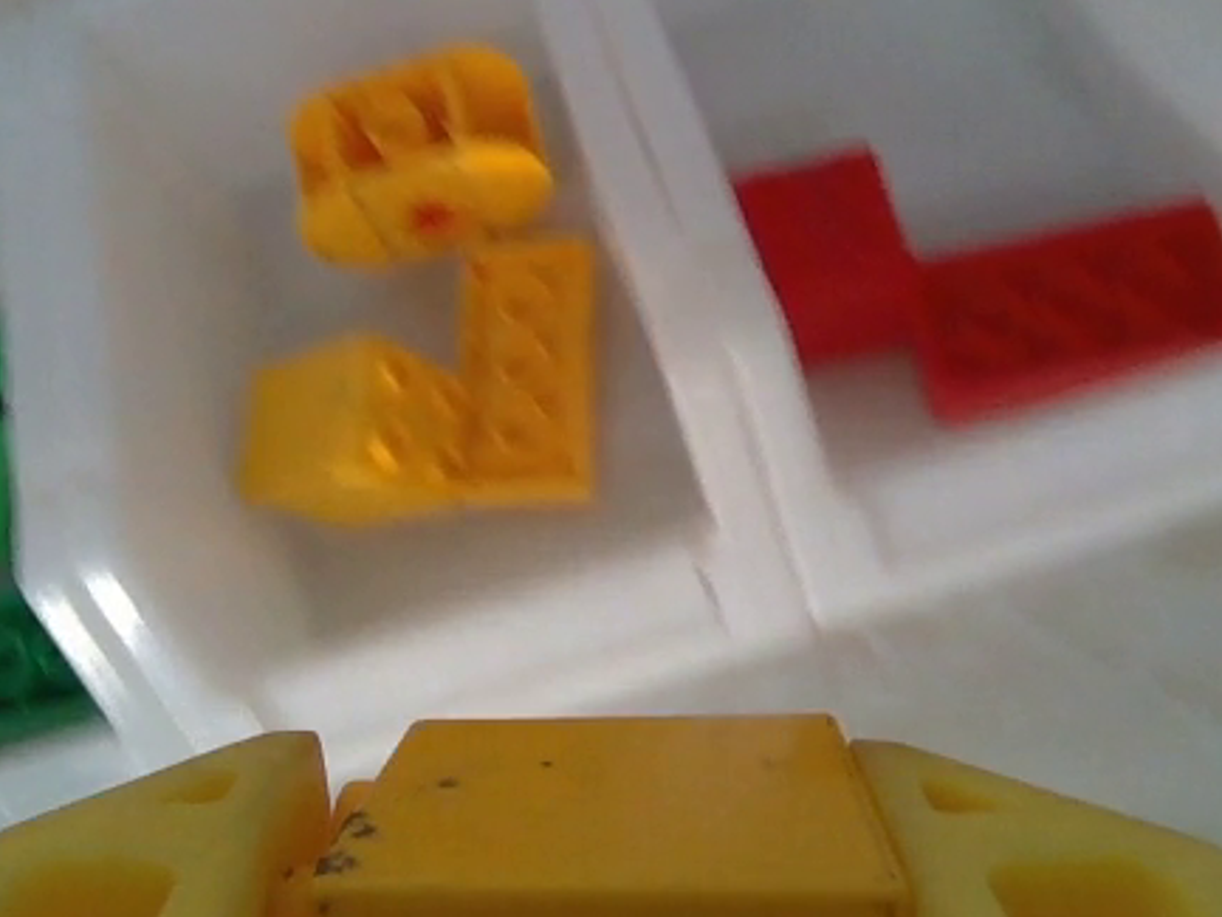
hey which is further back, the yellow lego near x=421, y=159 or the yellow brick near x=540, y=884 the yellow lego
How wide should I open the fingers to get around the yellow lego near x=421, y=159 (cm)? 5.9 cm
